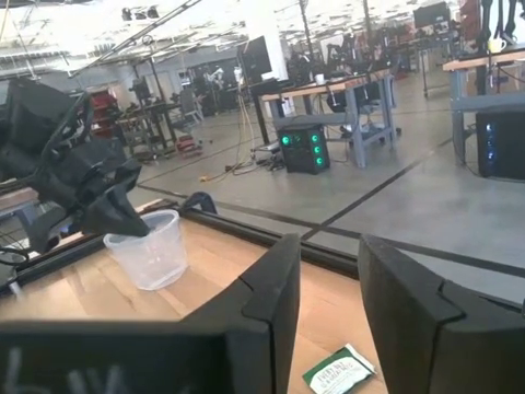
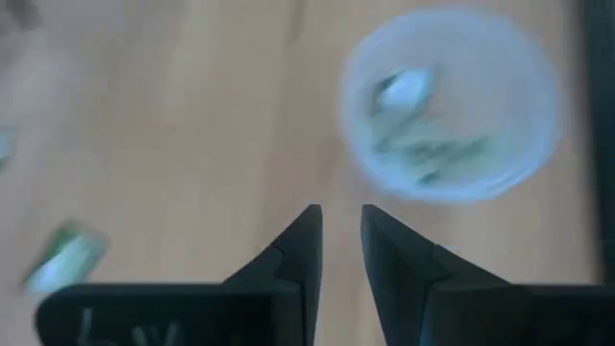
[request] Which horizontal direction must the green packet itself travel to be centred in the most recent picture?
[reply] right
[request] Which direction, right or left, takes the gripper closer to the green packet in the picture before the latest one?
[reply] right
